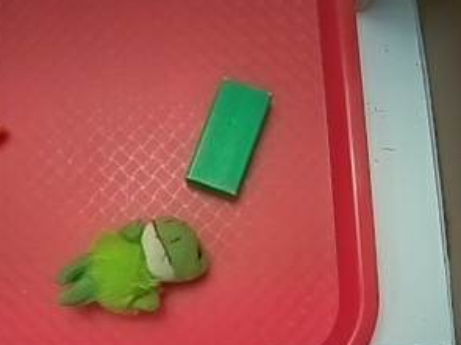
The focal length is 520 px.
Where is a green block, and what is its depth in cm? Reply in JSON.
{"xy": [232, 138], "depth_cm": 28.6}
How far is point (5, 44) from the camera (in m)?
0.306
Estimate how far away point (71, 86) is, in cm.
30.3
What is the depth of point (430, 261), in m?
0.292
